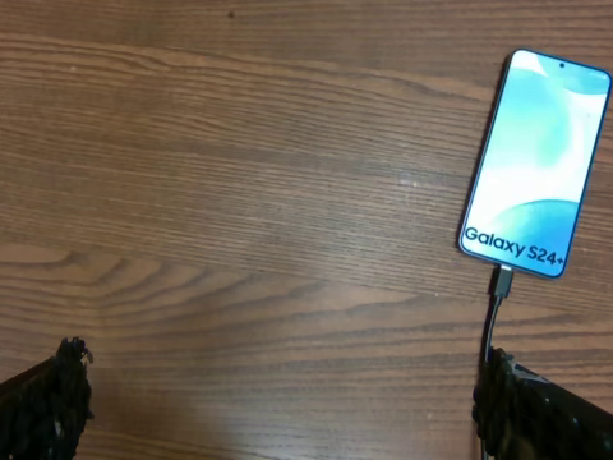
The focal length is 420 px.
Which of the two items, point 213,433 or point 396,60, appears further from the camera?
point 396,60

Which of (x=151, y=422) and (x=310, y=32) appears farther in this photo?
(x=310, y=32)

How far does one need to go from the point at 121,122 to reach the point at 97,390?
7.73 inches

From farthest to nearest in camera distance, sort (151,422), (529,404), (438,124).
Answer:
(438,124)
(151,422)
(529,404)

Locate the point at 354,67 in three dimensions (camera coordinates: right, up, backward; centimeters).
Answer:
(3.6, 12.3, -31.5)

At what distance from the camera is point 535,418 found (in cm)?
7.9

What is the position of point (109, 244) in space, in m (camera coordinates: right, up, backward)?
(-0.144, -0.011, -0.296)

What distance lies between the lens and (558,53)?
0.320 metres

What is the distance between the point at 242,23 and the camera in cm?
31.7

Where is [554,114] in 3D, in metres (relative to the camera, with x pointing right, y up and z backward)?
(0.179, 0.083, -0.305)

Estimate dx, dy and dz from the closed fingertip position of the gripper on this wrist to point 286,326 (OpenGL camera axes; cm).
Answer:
(-0.9, -3.4, -19.9)

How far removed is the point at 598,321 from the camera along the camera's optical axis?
0.300m

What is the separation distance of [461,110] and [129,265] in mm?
270

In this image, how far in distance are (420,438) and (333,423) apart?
0.061 metres

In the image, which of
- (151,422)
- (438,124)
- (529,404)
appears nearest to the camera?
(529,404)

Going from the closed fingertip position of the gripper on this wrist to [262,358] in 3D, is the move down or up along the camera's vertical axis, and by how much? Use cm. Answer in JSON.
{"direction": "down", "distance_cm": 5.7}

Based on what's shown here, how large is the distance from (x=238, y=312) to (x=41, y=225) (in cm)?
16.0

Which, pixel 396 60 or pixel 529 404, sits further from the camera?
pixel 396 60

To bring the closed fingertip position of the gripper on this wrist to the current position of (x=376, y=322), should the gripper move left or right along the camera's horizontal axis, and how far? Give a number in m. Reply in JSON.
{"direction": "right", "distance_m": 0.054}

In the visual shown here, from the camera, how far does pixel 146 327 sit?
11.46 inches

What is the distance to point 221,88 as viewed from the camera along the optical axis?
31.1cm

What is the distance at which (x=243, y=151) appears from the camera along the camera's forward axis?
30.6 cm

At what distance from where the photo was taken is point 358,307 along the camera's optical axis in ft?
0.972

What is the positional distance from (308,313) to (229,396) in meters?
0.080

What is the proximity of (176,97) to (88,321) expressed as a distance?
0.177 metres

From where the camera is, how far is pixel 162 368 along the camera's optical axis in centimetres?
28.9

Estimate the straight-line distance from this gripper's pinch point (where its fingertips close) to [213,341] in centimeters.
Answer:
21.0
